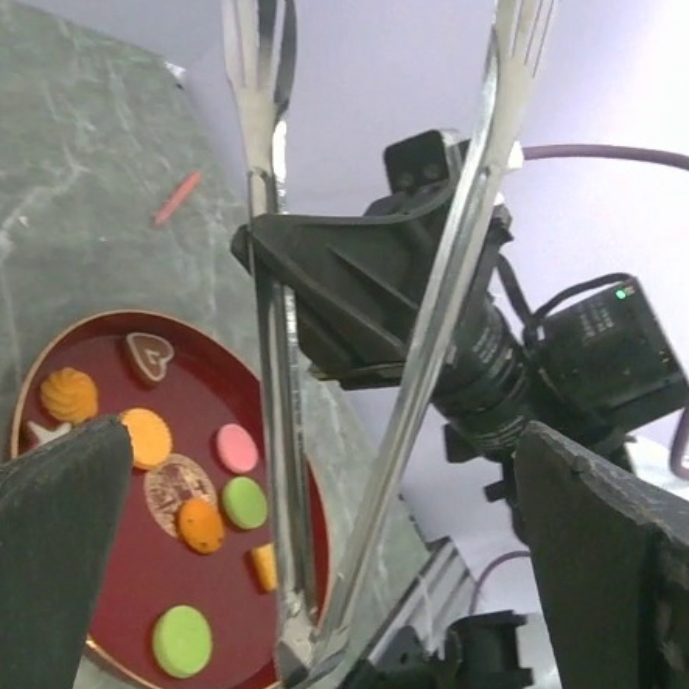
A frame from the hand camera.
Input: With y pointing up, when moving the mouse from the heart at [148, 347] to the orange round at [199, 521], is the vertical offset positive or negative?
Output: negative
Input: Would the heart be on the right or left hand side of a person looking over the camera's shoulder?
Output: left
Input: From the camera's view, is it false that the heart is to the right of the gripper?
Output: yes
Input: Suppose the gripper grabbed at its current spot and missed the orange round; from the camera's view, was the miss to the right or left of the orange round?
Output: right
